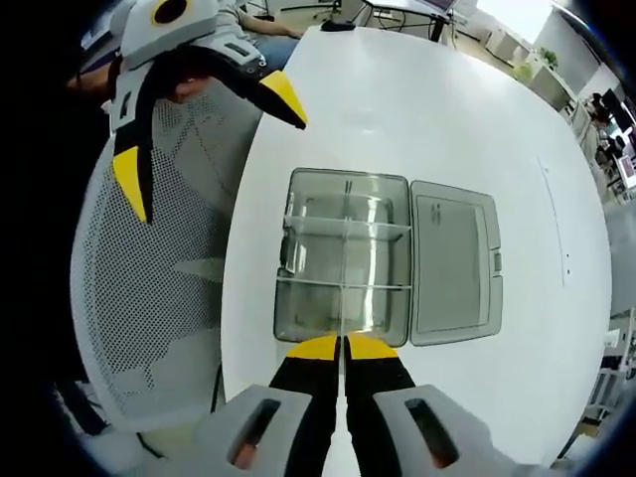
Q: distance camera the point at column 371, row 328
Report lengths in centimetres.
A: Roughly 20.8cm.
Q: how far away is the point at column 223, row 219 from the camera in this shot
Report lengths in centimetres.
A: Roughly 25.2cm.
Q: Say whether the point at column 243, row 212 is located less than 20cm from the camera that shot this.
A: nope
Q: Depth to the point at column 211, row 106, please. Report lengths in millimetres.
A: Somewhere near 198mm.
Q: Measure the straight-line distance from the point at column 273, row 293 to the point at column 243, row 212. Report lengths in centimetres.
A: The distance is about 10.4cm.
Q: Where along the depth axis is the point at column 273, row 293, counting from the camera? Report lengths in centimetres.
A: About 21.5cm from the camera.
